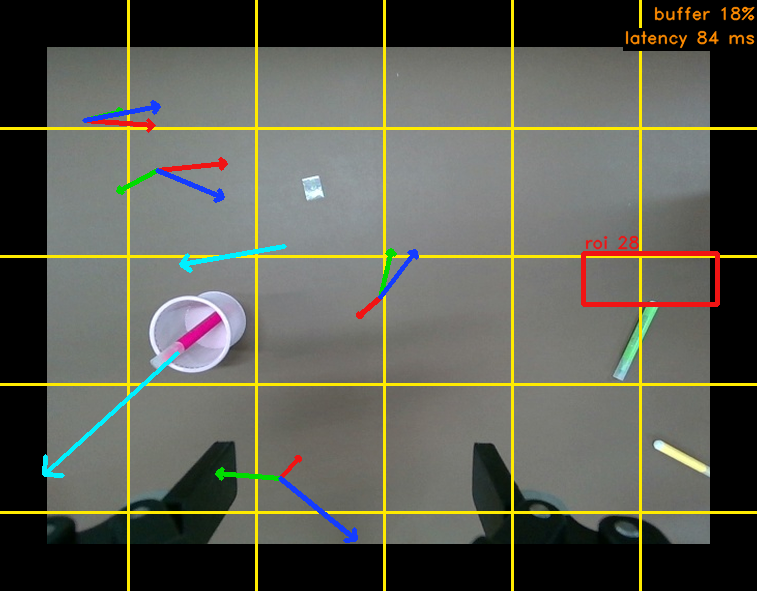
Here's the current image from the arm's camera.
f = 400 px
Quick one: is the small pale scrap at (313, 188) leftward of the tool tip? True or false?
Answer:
True.
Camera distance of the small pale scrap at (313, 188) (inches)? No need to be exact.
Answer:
21 in.
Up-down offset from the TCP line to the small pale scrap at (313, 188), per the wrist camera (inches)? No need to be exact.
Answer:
7 in up.
